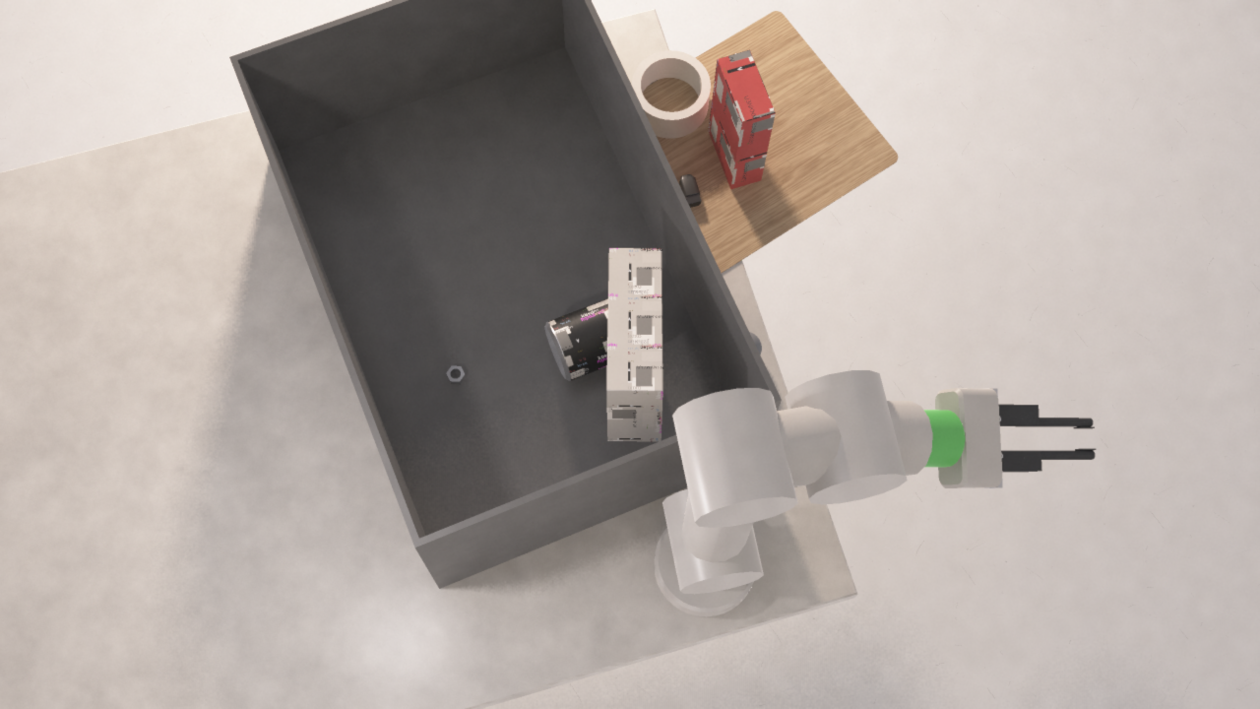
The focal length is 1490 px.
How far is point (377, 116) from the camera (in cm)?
187.8
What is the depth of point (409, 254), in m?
1.816
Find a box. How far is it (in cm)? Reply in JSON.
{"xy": [740, 119], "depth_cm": 168.9}
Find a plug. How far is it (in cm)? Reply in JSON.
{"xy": [690, 190], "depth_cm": 183.3}
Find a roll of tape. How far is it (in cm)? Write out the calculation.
Location: (680, 71)
Endpoints: (657, 52), (694, 130)
Apparent size = √((694 - 657)² + (130 - 52)²) = 86 px
Real size ≈ 10.9 cm
Depth = focal length · real size / apparent size = 1490 · 10.9 / 86 = 188.8 cm
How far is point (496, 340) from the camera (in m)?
1.780
